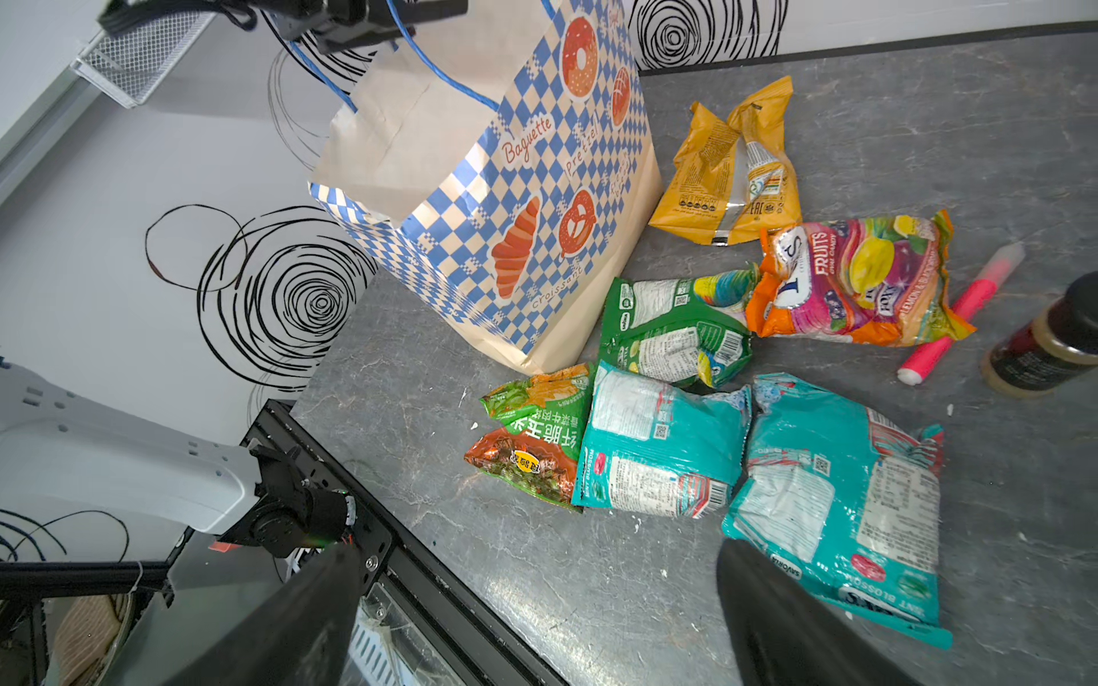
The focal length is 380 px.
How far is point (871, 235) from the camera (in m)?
0.33
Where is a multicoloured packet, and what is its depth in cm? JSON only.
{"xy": [855, 277], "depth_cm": 32.6}
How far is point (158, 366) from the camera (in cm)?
56.5
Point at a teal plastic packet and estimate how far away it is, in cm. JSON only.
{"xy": [661, 455], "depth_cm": 31.5}
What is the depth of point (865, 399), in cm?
31.8
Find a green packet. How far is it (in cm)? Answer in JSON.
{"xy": [676, 334], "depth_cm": 35.1}
